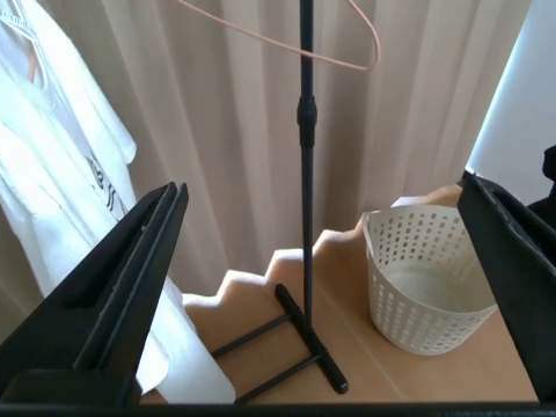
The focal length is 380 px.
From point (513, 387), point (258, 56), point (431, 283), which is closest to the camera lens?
point (258, 56)

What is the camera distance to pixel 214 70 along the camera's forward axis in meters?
0.80

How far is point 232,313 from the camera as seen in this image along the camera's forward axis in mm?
1312

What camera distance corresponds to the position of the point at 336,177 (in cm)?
123.8

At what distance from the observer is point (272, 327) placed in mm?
1245

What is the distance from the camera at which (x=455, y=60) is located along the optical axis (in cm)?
113.8

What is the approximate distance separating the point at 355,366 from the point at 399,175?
2.272ft

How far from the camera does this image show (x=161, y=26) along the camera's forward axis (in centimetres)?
70.3

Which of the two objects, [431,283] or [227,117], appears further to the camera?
[431,283]

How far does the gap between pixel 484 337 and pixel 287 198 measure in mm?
775

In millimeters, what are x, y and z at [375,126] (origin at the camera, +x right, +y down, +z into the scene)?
(302, -253, 1159)

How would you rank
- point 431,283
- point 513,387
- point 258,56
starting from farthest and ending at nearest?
point 431,283 → point 513,387 → point 258,56

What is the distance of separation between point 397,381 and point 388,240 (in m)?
0.43

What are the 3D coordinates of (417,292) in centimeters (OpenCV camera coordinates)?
(48.4, 29.1, 129.2)

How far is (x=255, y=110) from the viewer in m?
0.91

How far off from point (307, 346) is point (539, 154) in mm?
1052

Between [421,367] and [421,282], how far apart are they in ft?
0.98

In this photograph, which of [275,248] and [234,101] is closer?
[234,101]

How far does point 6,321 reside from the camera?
0.97 m

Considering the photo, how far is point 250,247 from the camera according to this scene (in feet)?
4.09

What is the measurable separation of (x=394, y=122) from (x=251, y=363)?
878mm

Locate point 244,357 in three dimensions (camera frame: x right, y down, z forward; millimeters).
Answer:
(-103, 467, 1192)

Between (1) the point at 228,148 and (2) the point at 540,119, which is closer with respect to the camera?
(1) the point at 228,148
